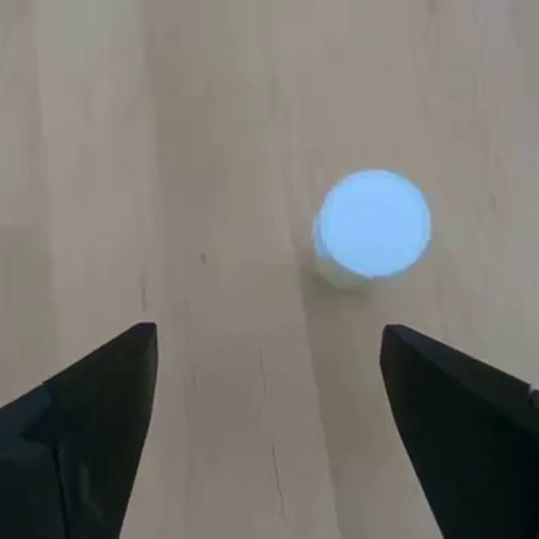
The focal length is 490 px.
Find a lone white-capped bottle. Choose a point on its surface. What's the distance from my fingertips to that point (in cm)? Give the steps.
Where the fingertips would meet: pixel (274, 346), depth ≈ 10.9 cm
Lone white-capped bottle: pixel (370, 229), depth ≈ 11.3 cm
Ahead = object depth − fingertip depth = 11.3 − 10.9 = 0.4 cm
Right of the fingertips ≈ 2.3 cm
Down from the fingertips ≈ -2.7 cm
Total distance = √(ahead² + right² + down²) = √(0.4² + 2.3² + (-2.7)²) = 3.6 cm
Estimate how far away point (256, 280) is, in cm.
17.7
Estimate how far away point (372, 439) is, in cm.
16.3
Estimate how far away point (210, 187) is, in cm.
18.5
